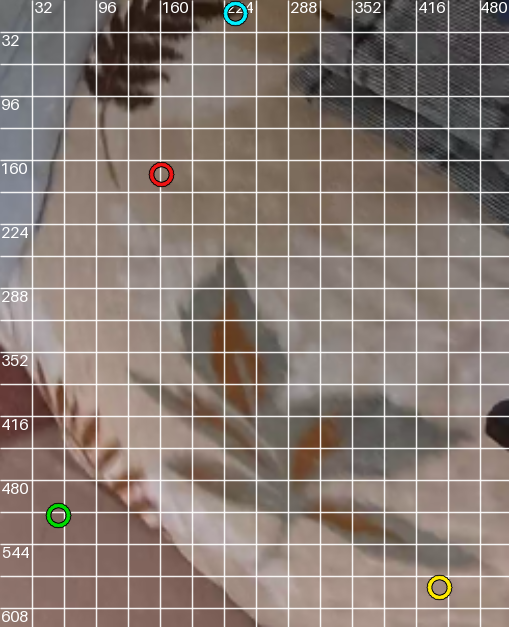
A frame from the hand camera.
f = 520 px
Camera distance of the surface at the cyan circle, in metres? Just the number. 0.190
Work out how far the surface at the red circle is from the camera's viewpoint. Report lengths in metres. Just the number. 0.230
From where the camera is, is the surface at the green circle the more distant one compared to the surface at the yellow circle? Yes
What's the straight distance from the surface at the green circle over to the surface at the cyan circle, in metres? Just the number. 0.301
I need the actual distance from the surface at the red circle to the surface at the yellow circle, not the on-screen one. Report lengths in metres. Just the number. 0.224
